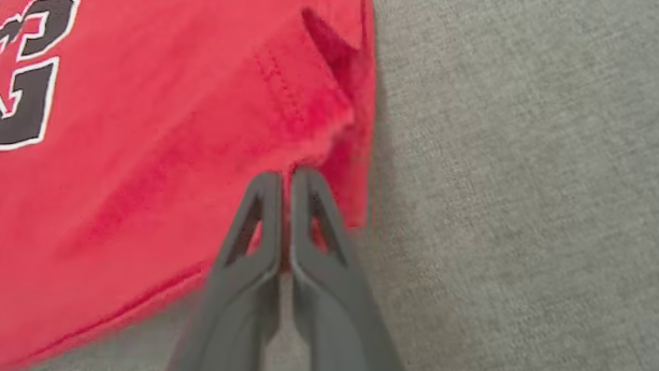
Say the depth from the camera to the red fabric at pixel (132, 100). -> about 20.8 centimetres
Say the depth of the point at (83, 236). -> about 18.9 centimetres
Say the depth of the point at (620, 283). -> about 13.0 centimetres
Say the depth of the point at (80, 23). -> about 24.6 centimetres
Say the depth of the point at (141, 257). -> about 17.5 centimetres
